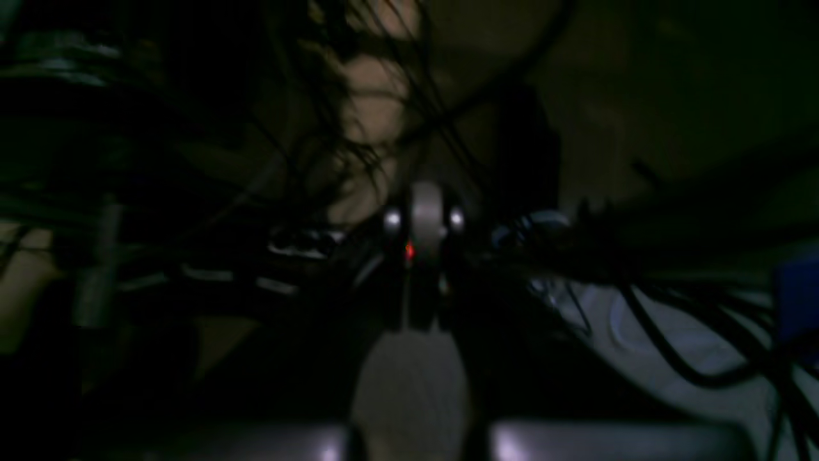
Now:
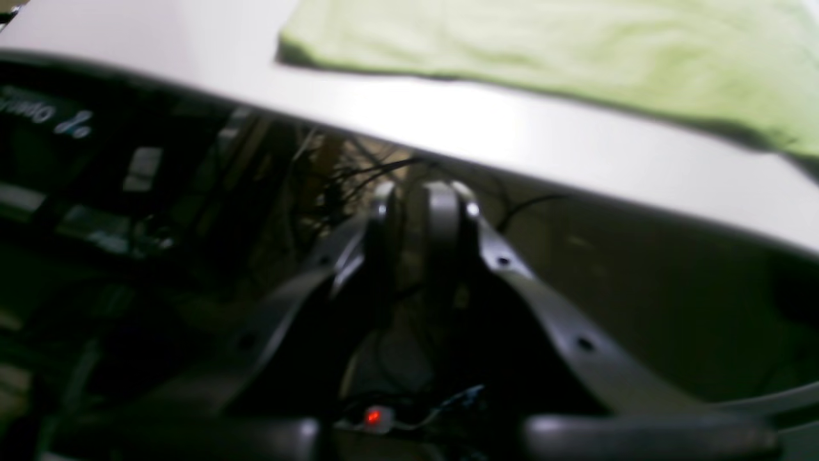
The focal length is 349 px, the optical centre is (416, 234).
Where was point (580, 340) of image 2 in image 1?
on the gripper
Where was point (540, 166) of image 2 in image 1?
out of view
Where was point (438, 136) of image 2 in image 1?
out of view
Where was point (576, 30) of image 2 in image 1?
out of view
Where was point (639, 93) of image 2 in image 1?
out of view
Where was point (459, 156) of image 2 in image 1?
out of view
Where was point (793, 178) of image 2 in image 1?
out of view
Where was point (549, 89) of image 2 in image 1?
out of view
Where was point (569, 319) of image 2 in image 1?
on the gripper
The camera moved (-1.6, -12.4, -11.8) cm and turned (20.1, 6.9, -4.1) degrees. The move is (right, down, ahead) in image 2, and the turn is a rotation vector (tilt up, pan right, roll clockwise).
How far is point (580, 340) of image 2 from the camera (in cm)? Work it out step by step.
Match in image 1: it moves with the camera, so can't triangulate
Estimated depth ≈ 6.4 cm
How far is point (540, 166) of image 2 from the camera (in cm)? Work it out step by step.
Match in image 1: out of view, so can't triangulate
Estimated depth ≈ 21.4 cm
